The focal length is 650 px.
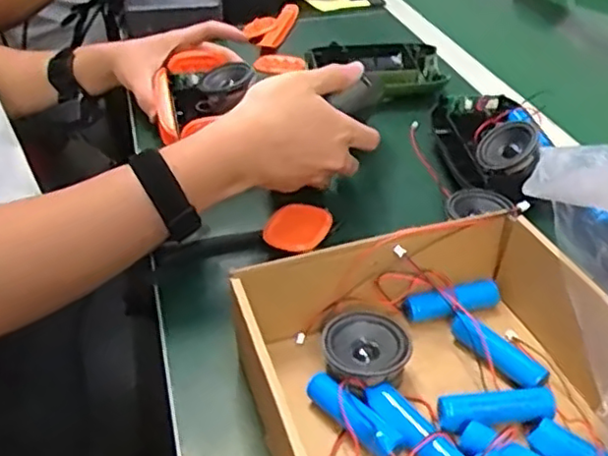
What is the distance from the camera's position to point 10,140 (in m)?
0.740

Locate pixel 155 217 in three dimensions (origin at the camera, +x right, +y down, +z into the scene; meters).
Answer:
(-0.102, -0.007, 0.450)

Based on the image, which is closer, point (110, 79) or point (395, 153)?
point (395, 153)

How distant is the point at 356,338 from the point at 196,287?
0.506ft

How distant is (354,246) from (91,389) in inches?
12.82

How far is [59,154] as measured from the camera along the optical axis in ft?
3.159

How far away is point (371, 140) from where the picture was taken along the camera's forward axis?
54.0 centimetres

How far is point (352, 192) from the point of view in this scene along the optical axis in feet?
2.058

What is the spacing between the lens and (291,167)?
483 millimetres

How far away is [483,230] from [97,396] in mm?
389

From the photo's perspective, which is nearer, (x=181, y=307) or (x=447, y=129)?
(x=181, y=307)

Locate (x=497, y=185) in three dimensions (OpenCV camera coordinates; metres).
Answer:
(0.159, -0.035, 0.535)

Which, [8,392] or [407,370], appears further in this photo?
[8,392]

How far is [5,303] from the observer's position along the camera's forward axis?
43.3 centimetres

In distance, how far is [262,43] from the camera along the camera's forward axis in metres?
0.874

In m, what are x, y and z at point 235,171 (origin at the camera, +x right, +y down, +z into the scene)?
(-0.048, -0.040, 0.455)

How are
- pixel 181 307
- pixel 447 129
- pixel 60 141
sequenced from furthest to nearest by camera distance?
pixel 60 141, pixel 447 129, pixel 181 307

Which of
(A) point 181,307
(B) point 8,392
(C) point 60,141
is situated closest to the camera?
(A) point 181,307

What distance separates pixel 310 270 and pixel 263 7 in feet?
2.095

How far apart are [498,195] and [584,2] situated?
1.016 metres

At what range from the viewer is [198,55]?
707 millimetres

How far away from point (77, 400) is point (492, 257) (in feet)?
1.312

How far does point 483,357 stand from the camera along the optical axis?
16.00 inches
